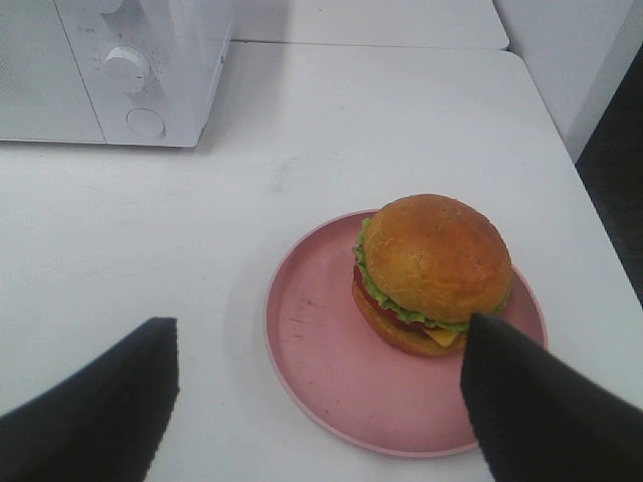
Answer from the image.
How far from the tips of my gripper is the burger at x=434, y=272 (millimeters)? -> Looks like 210 millimeters.
